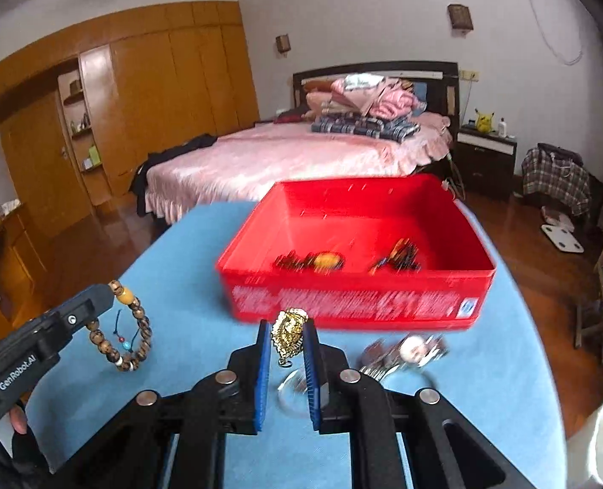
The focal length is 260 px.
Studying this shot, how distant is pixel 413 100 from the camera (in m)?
1.223

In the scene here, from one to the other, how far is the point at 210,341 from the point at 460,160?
204.7 centimetres

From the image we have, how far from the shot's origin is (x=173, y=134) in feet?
9.048

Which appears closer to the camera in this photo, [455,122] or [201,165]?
[201,165]

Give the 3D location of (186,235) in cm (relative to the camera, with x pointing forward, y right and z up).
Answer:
(44.1, -20.7, 1.8)

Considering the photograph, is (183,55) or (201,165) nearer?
(201,165)

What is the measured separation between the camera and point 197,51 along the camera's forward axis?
2.515m

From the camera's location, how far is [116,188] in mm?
2456

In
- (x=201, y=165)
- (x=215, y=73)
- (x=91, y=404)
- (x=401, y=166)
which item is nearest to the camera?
(x=91, y=404)

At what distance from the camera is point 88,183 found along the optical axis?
2325mm

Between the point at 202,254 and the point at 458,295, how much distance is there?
0.341 metres

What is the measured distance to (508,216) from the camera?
1.347m

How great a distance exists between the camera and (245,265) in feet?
0.888

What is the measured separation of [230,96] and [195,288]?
3.644 meters

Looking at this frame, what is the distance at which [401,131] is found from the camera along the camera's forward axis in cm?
121.4

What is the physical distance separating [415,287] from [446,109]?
2.307 metres

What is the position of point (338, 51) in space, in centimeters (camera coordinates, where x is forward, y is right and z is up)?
(222.9, 43.0, 209.4)

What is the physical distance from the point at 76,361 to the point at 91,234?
273.2cm

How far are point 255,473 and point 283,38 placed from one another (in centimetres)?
362.4

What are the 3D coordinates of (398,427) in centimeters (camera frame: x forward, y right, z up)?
(6.2, 3.1, -5.6)

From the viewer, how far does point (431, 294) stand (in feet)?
0.629

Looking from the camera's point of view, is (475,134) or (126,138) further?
(126,138)

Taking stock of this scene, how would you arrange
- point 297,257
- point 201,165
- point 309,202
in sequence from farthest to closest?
point 201,165 > point 309,202 > point 297,257
